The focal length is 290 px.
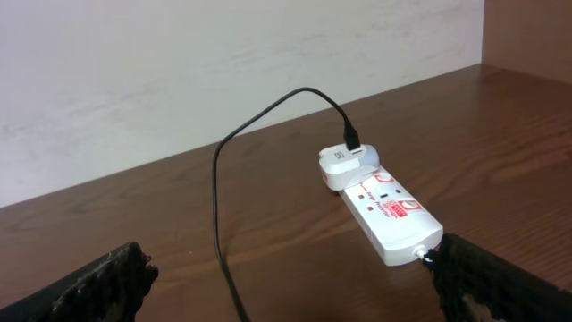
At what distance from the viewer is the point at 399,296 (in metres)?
0.247

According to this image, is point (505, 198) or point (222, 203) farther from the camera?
point (222, 203)

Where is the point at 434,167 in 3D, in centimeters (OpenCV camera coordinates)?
(20.0, 1.1, 38.1)

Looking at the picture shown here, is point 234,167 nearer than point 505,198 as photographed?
No

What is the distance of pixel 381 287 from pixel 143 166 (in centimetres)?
52.6

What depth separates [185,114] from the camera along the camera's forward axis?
0.580 metres

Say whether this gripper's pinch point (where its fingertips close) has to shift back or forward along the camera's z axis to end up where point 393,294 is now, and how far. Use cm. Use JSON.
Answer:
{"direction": "forward", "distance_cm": 15.5}

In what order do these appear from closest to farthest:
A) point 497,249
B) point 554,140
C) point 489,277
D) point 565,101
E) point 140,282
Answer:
point 489,277 → point 140,282 → point 497,249 → point 554,140 → point 565,101

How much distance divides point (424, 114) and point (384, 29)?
20.1 centimetres

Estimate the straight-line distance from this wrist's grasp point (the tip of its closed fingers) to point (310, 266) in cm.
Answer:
21.6

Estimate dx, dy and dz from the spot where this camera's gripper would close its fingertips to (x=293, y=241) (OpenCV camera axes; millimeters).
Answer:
(12, 58, 234)

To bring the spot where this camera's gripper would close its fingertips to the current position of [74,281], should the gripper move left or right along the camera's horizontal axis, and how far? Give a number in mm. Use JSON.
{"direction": "left", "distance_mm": 50}

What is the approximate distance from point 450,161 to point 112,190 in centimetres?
57.4

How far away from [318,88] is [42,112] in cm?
52.6

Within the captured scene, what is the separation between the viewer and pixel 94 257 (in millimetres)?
394

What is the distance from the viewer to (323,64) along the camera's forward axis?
23.15 inches

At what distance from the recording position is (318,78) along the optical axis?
59.9cm

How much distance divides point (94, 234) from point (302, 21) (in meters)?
0.506

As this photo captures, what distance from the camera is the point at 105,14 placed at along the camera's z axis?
477 millimetres

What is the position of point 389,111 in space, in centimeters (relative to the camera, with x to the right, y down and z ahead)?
(20.1, -9.2, 54.9)

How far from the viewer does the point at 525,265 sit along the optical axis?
0.804ft

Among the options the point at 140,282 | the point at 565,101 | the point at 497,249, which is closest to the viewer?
the point at 140,282

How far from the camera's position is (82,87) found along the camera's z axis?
1.709 ft

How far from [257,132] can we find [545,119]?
0.471m

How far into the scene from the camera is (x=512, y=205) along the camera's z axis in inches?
11.78

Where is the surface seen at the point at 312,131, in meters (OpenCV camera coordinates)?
(0.055, -0.053, 0.552)

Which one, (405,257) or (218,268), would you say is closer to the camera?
(405,257)
